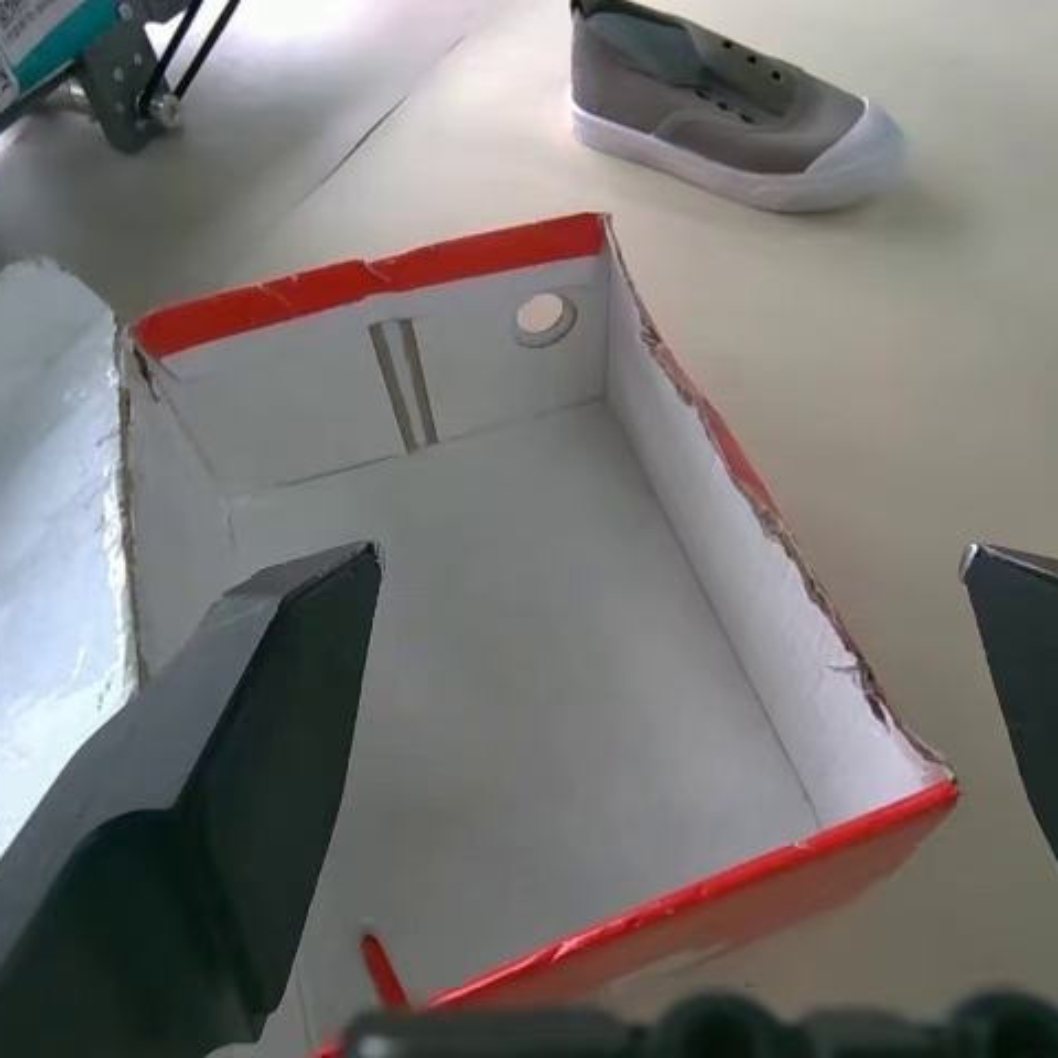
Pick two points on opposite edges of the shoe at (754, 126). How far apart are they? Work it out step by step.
True size ≈ 15.7 cm
Opposite edges: (571, 59), (894, 178)
Apparent size = sqrt((894 - 571)^2 + (178 - 59)^2) = 344 px
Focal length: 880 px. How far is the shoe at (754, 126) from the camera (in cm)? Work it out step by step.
Distance from the camera = focal length * true size / apparent size = 880 * 15.7 / 344 = 40.2 cm
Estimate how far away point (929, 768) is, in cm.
15.9
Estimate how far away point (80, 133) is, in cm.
41.8
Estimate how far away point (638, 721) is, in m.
0.245
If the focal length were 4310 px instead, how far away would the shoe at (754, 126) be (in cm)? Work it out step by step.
Distance from the camera = focal length * true size / apparent size = 4310 * 15.7 / 344 = 196.7 cm
